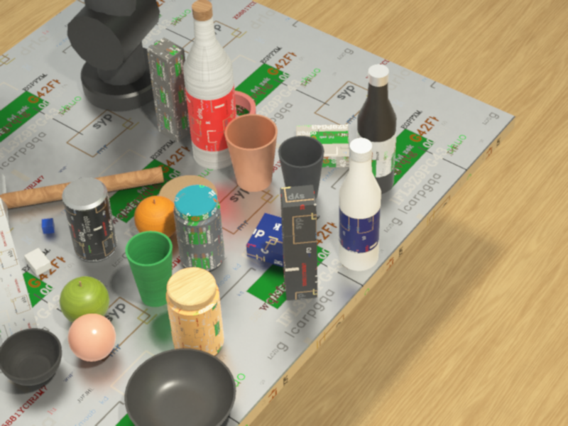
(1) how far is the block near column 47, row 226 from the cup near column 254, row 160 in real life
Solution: 0.34 meters
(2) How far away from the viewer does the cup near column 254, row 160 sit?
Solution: 1.90 meters
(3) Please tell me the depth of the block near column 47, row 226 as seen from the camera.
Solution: 1.90 meters
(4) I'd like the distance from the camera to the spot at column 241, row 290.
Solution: 1.83 meters
